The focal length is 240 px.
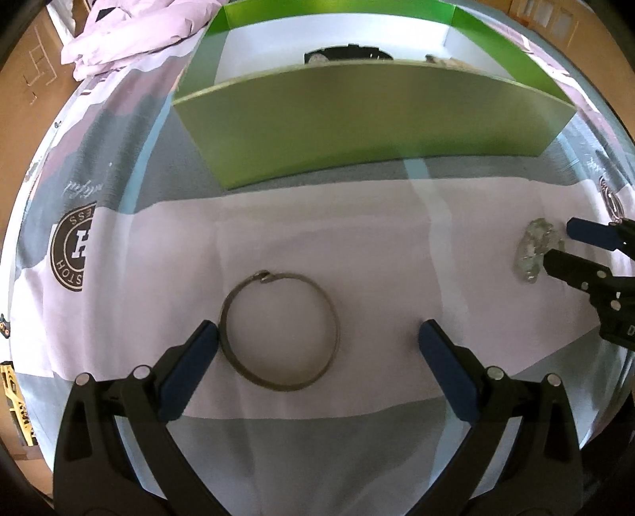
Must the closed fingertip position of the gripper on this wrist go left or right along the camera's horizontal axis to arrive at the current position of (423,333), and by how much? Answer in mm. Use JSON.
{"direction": "right", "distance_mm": 50}

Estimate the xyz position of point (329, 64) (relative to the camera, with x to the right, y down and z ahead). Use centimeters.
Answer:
(0.5, -7.3, 7.4)

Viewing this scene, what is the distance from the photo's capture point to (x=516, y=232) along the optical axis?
0.123 metres

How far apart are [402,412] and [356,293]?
2.63 inches

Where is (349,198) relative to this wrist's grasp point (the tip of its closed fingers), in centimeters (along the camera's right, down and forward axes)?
(1.8, -6.5, 0.4)

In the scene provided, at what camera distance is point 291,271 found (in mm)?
122

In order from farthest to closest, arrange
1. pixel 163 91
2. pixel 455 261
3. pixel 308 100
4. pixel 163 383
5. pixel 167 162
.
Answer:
pixel 163 91 > pixel 167 162 > pixel 455 261 > pixel 308 100 > pixel 163 383

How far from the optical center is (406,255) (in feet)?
0.402

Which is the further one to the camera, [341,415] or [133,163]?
[133,163]

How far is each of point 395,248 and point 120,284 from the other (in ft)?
0.567

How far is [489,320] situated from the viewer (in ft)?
0.354

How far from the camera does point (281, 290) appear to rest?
0.120 meters

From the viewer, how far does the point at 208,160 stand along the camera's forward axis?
111 mm

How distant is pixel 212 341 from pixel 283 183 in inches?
3.74

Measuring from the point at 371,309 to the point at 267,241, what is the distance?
6.4 cm

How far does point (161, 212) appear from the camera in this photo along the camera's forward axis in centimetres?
13.8

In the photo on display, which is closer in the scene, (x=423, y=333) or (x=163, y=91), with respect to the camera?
(x=423, y=333)

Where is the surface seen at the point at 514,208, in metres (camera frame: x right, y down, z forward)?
(0.138, -0.031, 0.128)

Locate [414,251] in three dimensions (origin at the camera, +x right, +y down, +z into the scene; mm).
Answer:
(52, -1, 123)

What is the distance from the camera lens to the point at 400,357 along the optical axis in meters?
0.106

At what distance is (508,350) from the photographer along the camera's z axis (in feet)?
0.331

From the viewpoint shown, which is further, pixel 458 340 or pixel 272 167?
pixel 272 167

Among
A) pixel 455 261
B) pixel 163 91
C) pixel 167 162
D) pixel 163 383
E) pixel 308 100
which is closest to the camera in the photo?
pixel 163 383

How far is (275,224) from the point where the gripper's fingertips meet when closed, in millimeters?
55

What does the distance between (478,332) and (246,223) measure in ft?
0.467

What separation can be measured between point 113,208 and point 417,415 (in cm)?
23.5

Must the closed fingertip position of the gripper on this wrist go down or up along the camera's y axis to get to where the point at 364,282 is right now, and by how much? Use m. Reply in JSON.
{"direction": "up", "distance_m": 0.020}
